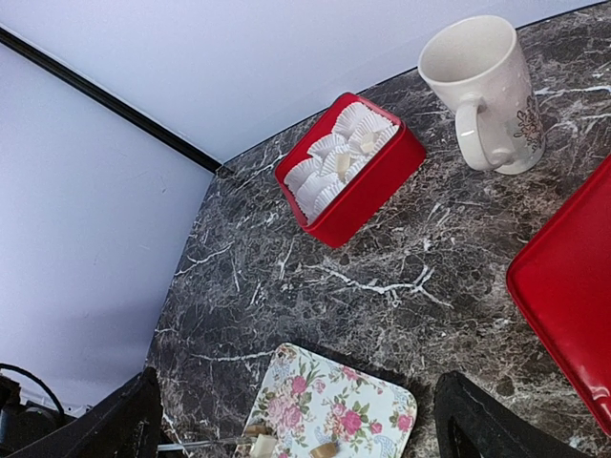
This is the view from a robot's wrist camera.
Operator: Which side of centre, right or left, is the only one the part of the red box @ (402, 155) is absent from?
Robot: left
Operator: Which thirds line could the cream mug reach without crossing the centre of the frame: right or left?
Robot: right
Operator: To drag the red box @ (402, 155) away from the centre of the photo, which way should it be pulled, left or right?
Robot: right
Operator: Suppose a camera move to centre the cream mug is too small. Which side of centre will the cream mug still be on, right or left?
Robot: right
